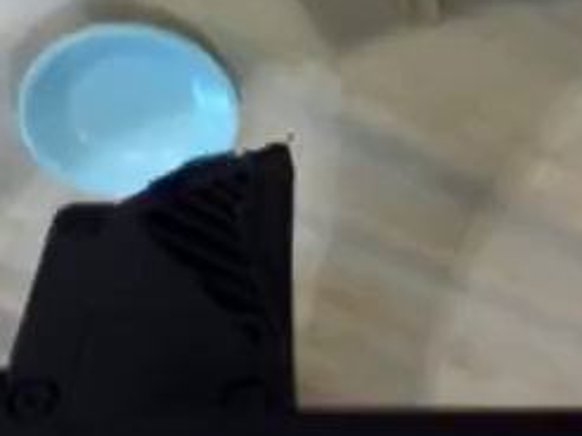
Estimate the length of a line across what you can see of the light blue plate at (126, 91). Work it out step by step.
Real size: about 7.8 cm
Opposite edges: (29, 146), (217, 61)
Size in the image = sqrt((217 - 29)^2 + (146 - 61)^2) = 206 px
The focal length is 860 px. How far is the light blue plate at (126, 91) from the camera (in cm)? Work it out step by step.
Distance from the camera = focal length * real size / size in the image = 860 * 7.8 / 206 = 32.6 cm
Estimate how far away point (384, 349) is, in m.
0.432
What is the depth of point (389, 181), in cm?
35.9
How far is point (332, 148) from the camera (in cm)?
34.5
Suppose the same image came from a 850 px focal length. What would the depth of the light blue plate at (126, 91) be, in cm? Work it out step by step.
Distance from the camera = focal length * real size / size in the image = 850 * 7.8 / 206 = 32.2 cm
